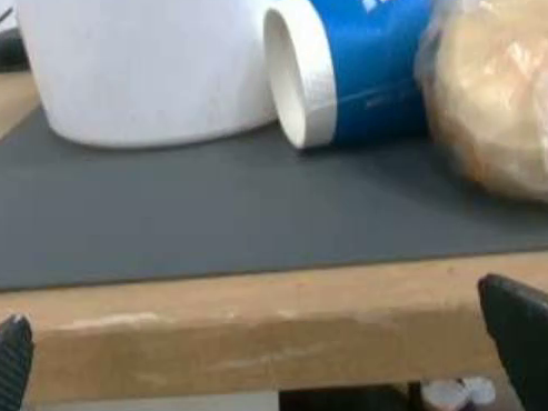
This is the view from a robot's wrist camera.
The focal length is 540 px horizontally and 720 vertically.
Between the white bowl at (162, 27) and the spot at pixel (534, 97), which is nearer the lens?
The spot at pixel (534, 97).

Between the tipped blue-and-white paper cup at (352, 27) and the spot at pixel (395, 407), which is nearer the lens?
The tipped blue-and-white paper cup at (352, 27).

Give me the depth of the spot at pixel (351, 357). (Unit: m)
0.176 m.

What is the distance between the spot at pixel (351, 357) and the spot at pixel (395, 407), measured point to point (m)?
1.141 m.

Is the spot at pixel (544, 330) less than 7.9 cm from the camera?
Nope.

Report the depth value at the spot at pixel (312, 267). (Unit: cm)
19.4 cm.

